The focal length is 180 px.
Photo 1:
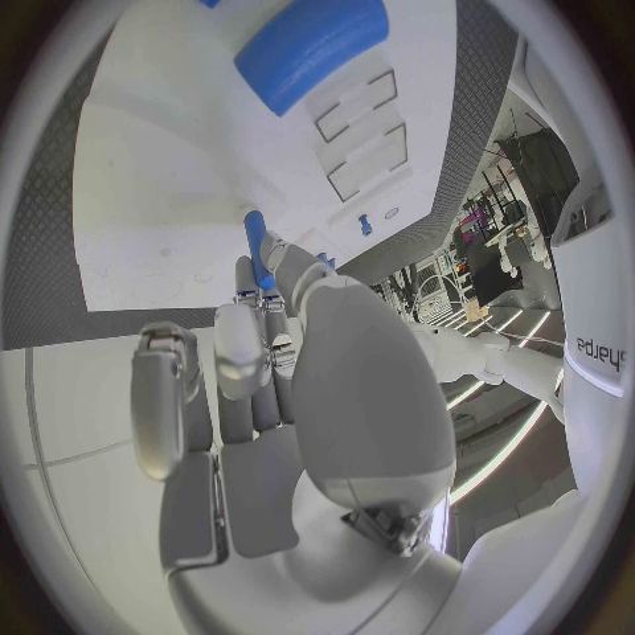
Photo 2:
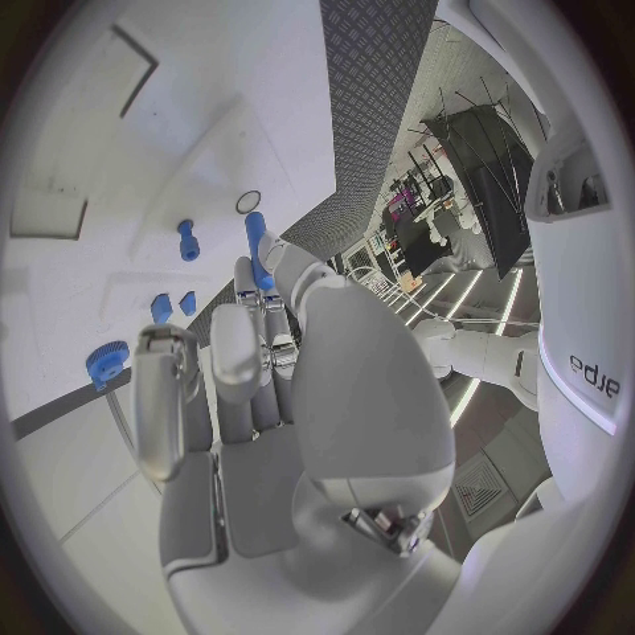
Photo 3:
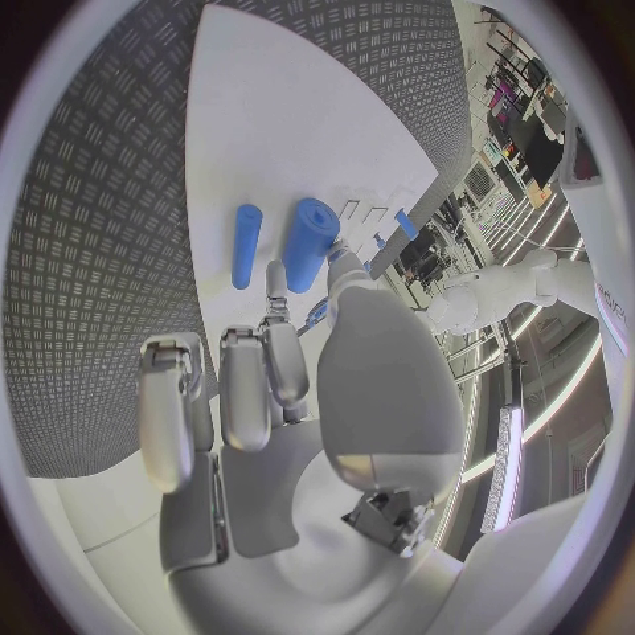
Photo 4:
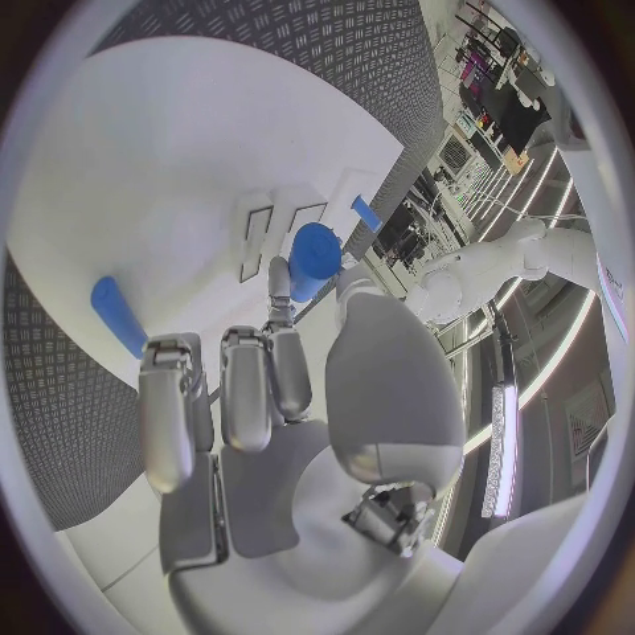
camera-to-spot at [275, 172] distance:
4 inches
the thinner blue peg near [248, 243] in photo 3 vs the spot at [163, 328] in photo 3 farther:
The spot at [163, 328] in photo 3
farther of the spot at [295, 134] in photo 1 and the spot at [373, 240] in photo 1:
The spot at [373, 240] in photo 1
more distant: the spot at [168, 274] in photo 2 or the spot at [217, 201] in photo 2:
The spot at [168, 274] in photo 2
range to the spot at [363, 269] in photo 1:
18 inches
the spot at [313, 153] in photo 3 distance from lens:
4 inches
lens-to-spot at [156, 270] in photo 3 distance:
3 inches
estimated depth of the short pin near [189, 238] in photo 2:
4 inches
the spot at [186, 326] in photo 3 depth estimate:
5 inches
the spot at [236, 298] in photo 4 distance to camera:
7 inches
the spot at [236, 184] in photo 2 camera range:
4 inches
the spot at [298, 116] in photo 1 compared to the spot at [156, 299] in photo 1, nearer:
The spot at [298, 116] in photo 1
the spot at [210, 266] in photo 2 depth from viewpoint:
7 inches
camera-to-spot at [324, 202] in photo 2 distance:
9 inches
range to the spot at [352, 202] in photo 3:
5 inches
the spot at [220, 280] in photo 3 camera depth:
5 inches
